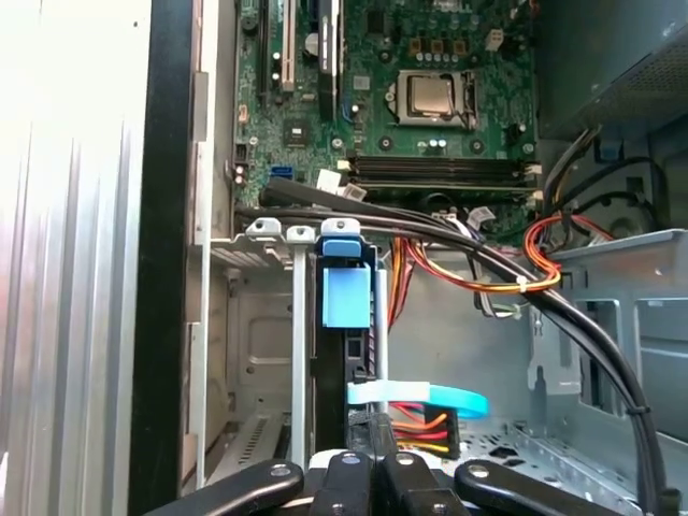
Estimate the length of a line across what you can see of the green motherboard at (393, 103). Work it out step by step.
True size ≈ 24.4 cm
Endpoints: (237, 103), (533, 103)
Size in pixels = 533 − 237 = 296 px
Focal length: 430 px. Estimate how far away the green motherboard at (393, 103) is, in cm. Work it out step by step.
Depth = focal length × true size ÷ size in pixels = 430 × 24.4 ÷ 296 = 35.4 cm
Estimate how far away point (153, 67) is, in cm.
17.4
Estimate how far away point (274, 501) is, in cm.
9.6
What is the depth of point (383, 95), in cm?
34.4
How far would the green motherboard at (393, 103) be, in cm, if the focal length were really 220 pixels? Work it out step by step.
Depth = focal length × true size ÷ size in pixels = 220 × 24.4 ÷ 296 = 18.1 cm
